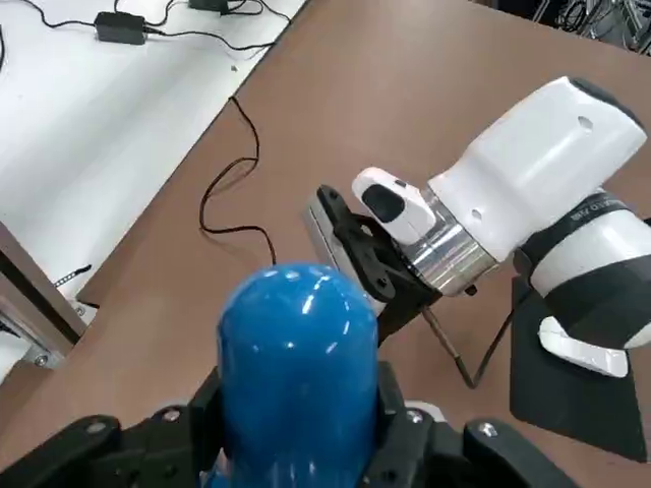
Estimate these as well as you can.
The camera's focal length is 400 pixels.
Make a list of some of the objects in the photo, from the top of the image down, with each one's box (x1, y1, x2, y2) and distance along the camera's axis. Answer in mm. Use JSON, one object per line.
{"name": "black power adapter", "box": [95, 11, 146, 45], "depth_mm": 762}
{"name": "black mat", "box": [510, 294, 649, 463], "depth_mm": 474}

